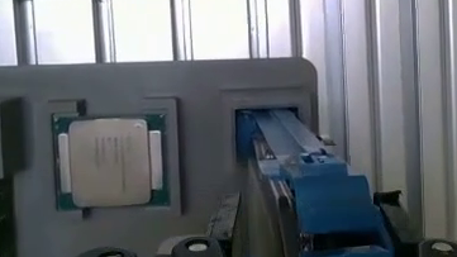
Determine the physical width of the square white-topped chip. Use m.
Approx. 0.038 metres.
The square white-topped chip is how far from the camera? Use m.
Approx. 0.238 metres.
